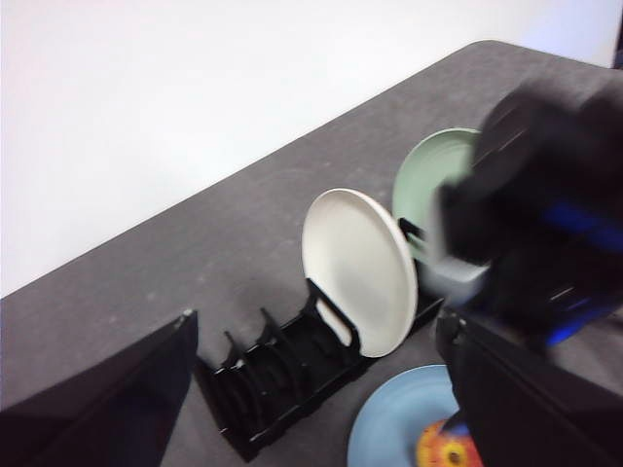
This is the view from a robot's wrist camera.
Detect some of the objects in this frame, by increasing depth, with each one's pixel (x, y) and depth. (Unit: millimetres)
1. blue plate: [387, 428], 471 mm
2. black dish rack: [259, 391], 519 mm
3. white plate: [353, 249], 536 mm
4. green plate: [445, 155], 583 mm

